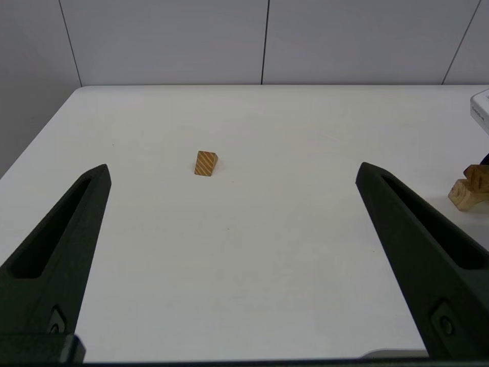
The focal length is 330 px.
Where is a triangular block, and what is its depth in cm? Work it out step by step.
Pixel: (205, 162)
Edges: (204, 175), (208, 151)
Size in the image = sqrt((208 - 204)^2 + (175 - 151)^2) = 24 px
Physical size: about 3.5 cm
Depth = focal length * physical size / size in the image = 330 * 3.5 / 24 = 48.1 cm
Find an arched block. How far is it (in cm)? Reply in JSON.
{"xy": [463, 195], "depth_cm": 39.5}
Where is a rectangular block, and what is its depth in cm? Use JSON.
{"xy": [488, 175], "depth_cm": 38.2}
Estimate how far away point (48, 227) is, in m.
0.085
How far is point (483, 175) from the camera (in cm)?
38.3
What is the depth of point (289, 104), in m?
0.639
